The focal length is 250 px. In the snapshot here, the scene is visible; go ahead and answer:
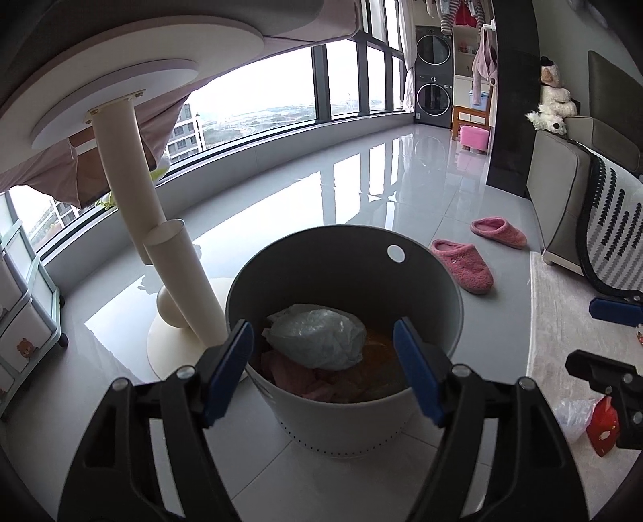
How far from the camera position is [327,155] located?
1610 mm

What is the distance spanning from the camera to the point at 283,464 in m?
0.301

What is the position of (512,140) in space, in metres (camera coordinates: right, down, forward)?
(1.024, -0.652, 0.920)

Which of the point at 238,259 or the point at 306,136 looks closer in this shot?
the point at 238,259

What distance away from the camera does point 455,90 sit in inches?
97.51

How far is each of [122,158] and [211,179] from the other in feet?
3.272

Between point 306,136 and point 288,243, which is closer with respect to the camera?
point 288,243

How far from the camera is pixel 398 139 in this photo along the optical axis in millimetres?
2064

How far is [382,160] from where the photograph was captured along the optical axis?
1.487m

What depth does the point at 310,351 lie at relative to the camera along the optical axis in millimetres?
245

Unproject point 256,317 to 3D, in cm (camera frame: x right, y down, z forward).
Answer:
(-7.9, 6.7, 28.0)

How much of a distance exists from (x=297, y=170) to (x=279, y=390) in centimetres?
138.9

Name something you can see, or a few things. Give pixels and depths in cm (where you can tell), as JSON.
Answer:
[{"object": "grey bin", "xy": [438, 281], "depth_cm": 24.4}, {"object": "red packet", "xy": [603, 422]}, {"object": "rug", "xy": [563, 321]}, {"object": "crumpled plastic bag", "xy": [318, 341], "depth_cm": 24.2}, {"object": "clear wrapper", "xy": [573, 412]}]

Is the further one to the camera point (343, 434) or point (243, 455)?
point (243, 455)

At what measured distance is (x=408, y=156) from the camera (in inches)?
62.55

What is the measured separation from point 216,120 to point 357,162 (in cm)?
94.5

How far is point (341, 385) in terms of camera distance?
0.315 m

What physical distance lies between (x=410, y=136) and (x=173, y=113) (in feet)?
7.737
